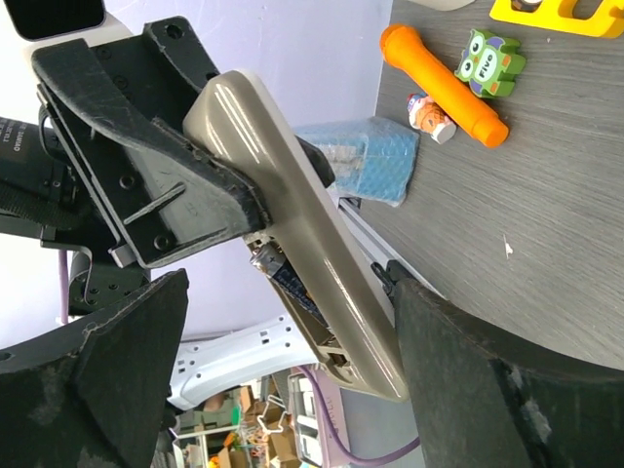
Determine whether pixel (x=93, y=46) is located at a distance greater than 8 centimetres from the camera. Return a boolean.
True
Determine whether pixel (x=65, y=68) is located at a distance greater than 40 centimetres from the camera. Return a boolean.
False
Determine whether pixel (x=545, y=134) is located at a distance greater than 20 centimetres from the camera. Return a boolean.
True
